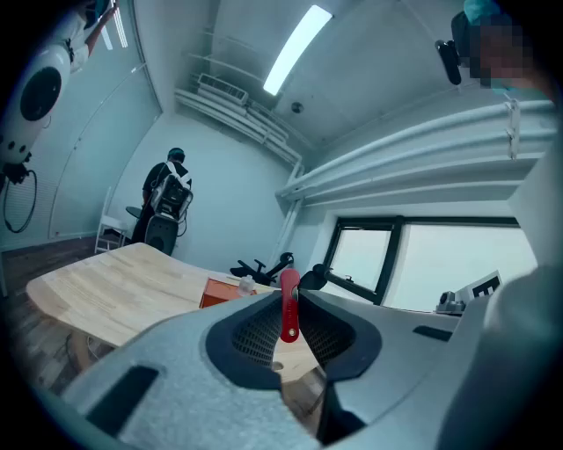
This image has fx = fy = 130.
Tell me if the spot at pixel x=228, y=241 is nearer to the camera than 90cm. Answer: No.
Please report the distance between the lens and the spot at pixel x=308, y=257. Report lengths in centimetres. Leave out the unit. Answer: 181.3
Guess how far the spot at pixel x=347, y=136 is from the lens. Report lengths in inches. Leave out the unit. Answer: 74.5
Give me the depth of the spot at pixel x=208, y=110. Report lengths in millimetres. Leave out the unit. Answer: 1615
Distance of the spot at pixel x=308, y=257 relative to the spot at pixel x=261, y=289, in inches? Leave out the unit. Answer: 42.8
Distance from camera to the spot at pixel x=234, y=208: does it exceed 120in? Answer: No.
